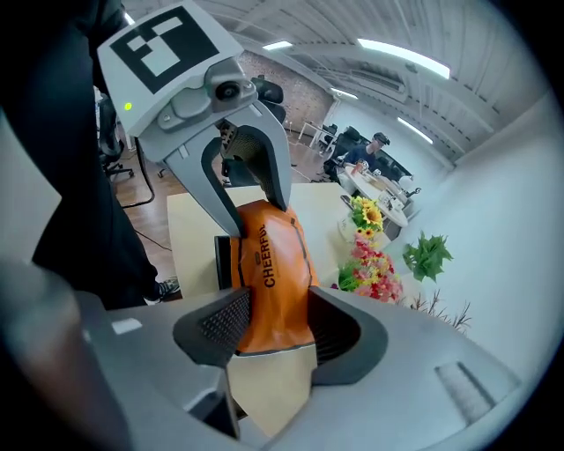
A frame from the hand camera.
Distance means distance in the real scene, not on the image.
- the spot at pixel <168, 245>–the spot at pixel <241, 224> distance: 120 cm
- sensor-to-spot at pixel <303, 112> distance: 422 cm
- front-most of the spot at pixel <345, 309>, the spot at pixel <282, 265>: The spot at pixel <345, 309>
